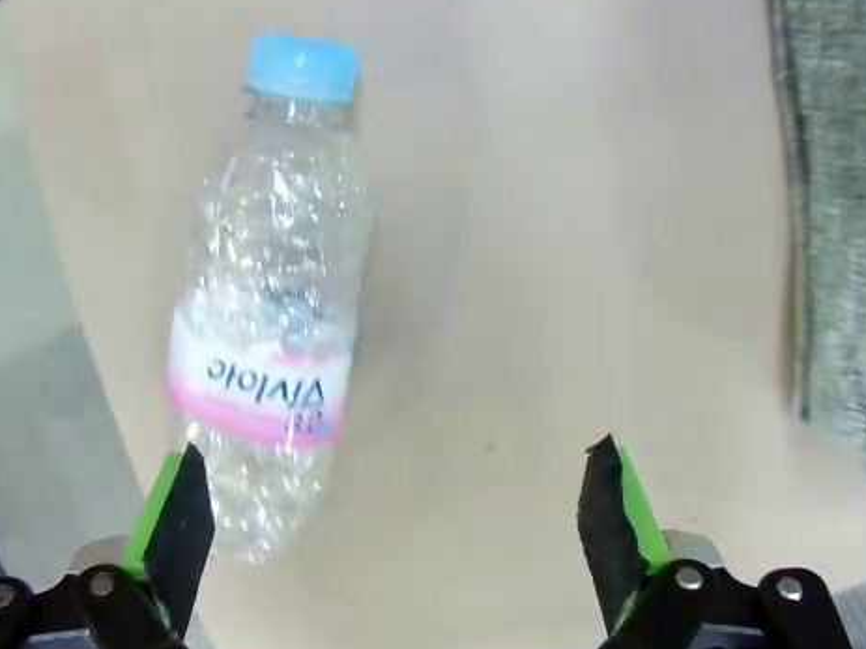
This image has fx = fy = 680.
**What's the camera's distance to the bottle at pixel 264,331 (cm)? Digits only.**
19

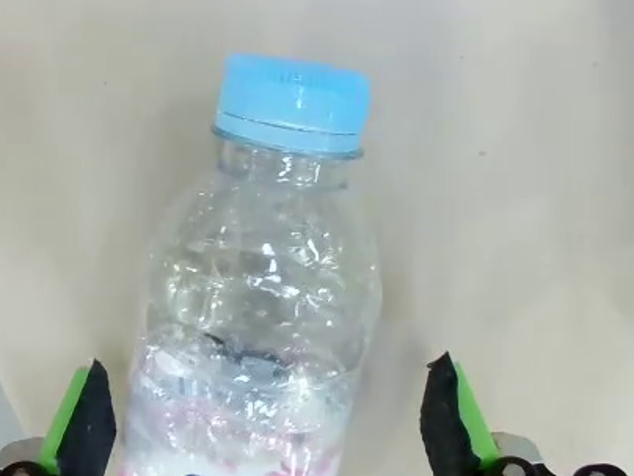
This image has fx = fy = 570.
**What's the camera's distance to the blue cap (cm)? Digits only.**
10

